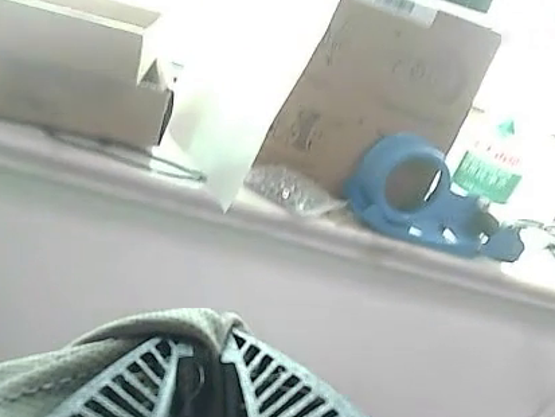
closest between pixel (544, 228) and pixel (352, 306):
pixel (352, 306)
measured depth of the white barcode label at pixel (401, 2) (cm):
62
distance from camera to pixel (272, 22) (cm):
58
pixel (332, 336) distance from the white barcode label at pixel (401, 2) (cm):
34
viewer distance to pixel (415, 322) (cm):
62
range to pixel (270, 199) (cm):
59
pixel (544, 228) to pixel (352, 306) dist (cm):
32
pixel (144, 45) distance from viewpoint (cm):
54
